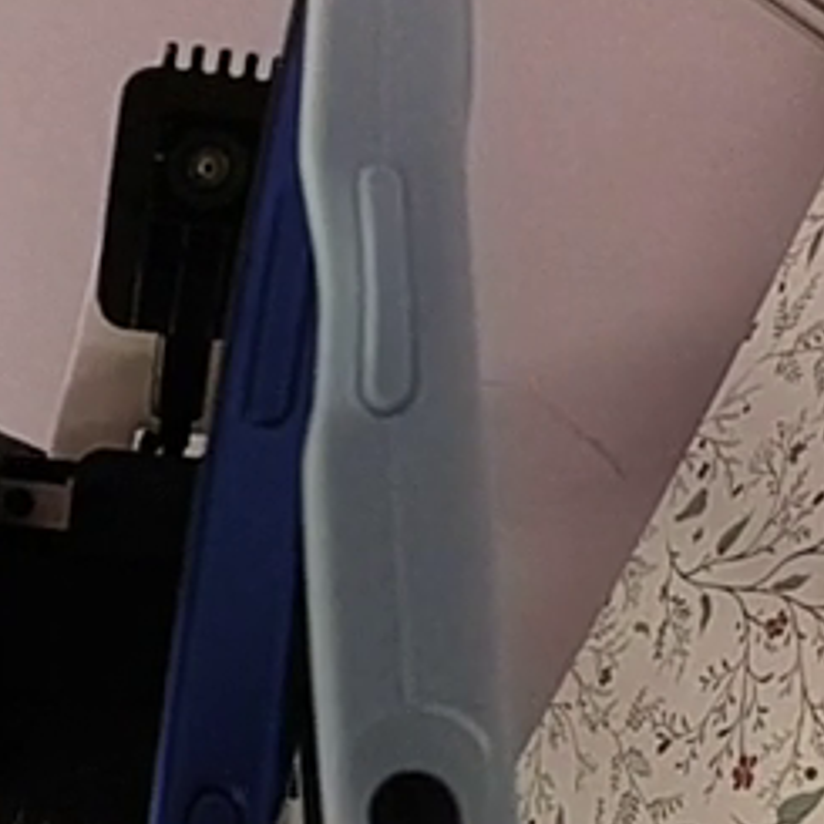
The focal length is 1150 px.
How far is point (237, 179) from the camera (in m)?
0.203
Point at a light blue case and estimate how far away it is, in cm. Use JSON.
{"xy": [418, 818], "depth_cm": 6.5}
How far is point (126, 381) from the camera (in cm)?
21.2
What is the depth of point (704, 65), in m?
0.758
